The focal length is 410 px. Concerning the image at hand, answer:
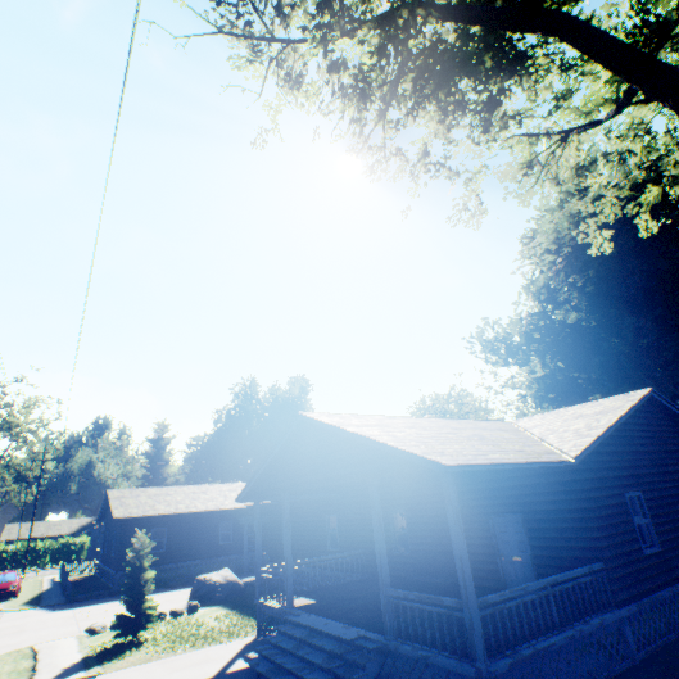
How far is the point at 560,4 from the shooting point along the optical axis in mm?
8286

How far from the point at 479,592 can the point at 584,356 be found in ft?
58.4

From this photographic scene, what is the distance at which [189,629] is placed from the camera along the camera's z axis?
621 inches

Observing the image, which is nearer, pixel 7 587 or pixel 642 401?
pixel 642 401

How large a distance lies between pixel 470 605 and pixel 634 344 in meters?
23.2

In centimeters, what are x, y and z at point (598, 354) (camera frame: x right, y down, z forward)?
(1573, 97, 2512)

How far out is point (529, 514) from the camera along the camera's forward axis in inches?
473

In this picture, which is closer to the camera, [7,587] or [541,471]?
[541,471]

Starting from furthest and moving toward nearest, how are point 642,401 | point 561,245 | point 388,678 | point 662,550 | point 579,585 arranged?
point 561,245 → point 642,401 → point 662,550 → point 579,585 → point 388,678

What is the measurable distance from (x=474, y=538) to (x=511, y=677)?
5.94 metres

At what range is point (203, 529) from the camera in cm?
3156

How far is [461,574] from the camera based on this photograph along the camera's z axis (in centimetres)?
783

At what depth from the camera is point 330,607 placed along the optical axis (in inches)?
509

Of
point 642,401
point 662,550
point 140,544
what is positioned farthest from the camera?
point 140,544

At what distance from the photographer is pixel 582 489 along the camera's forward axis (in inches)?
430

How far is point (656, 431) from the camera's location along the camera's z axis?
14.6 metres

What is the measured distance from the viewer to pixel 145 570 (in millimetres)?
15736

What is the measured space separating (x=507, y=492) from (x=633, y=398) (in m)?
5.42

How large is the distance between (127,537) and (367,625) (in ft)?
81.2

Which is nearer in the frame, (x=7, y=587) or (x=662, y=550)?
(x=662, y=550)

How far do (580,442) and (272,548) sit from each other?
66.1 ft

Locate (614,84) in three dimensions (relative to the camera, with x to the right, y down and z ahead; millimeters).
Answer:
(6695, -6215, 10071)

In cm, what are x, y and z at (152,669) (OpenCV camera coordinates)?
(-548, 966, 1198)
